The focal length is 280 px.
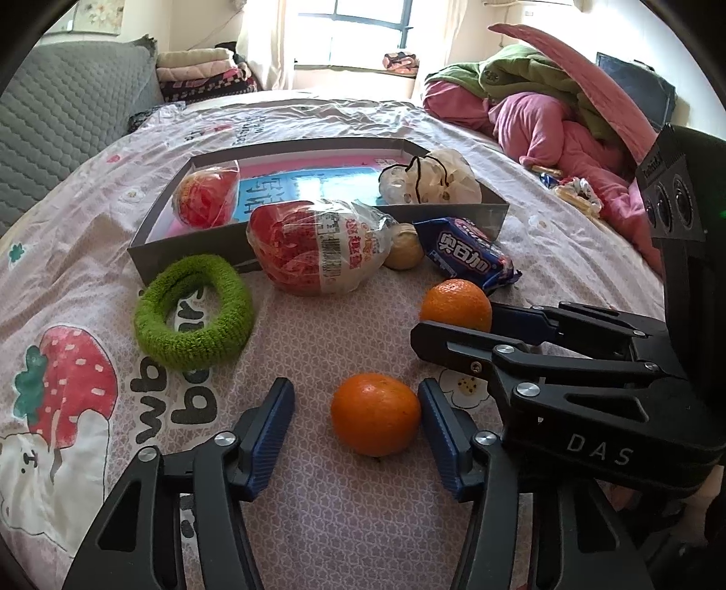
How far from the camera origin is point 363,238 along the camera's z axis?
0.137 metres

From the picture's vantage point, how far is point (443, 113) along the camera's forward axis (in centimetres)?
76.0

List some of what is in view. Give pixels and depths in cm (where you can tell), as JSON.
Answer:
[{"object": "wrapped egg", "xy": [313, 247], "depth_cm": 13.1}, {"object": "small bun", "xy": [404, 248], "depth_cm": 17.1}, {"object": "green ring", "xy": [193, 313]}]

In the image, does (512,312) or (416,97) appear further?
(416,97)

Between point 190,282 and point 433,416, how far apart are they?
0.494 feet

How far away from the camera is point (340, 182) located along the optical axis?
0.278 meters

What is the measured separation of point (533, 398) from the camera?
6.3 cm

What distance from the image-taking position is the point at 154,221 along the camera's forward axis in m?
0.178

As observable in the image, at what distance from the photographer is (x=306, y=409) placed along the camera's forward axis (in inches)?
4.63

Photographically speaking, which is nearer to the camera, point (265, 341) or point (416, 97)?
point (265, 341)

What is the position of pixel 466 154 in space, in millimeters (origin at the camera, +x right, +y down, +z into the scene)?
(213, -313, 464)

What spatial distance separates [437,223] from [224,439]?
0.510 ft

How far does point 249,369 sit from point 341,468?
0.060 meters

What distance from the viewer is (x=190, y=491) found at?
6.0 centimetres

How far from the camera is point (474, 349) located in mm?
105

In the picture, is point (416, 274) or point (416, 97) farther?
point (416, 97)

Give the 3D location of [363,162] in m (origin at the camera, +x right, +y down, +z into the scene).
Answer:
(0.006, -0.196, 0.331)

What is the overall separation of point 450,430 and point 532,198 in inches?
16.48
